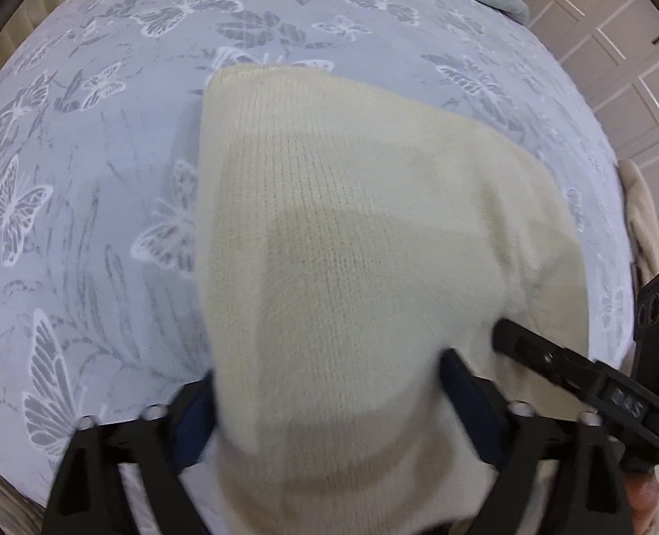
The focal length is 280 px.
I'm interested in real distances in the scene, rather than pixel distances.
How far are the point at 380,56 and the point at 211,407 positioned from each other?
327mm

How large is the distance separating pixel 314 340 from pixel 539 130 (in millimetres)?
433

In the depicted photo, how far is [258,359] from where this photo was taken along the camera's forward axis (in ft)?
0.30

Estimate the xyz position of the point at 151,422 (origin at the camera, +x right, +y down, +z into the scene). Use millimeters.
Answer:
(-54, 46, 61)

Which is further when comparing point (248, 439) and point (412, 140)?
point (412, 140)

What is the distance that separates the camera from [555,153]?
11.17 inches

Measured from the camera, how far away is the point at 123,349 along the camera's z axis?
0.12 m

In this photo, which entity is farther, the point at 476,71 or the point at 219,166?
the point at 476,71

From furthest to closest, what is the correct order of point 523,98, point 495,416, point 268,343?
point 523,98
point 268,343
point 495,416

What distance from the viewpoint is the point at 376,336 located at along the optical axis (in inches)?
4.10

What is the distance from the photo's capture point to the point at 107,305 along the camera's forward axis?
12.8 centimetres

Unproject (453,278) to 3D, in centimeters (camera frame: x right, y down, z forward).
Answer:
(5.8, 0.5, 12.3)

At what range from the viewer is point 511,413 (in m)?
0.06

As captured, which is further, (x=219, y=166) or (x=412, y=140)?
(x=412, y=140)

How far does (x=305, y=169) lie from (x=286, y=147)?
0.044ft

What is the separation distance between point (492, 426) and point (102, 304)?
0.659 feet

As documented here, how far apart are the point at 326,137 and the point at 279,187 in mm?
37

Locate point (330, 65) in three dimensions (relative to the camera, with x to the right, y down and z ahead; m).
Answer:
(0.000, -0.189, 0.211)

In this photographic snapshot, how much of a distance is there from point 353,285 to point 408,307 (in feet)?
0.09

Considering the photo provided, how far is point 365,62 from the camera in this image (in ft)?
0.73

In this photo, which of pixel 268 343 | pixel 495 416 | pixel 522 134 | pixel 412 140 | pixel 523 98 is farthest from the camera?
pixel 523 98

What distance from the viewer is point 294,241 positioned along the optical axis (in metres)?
0.10

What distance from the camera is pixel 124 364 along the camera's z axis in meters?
0.12
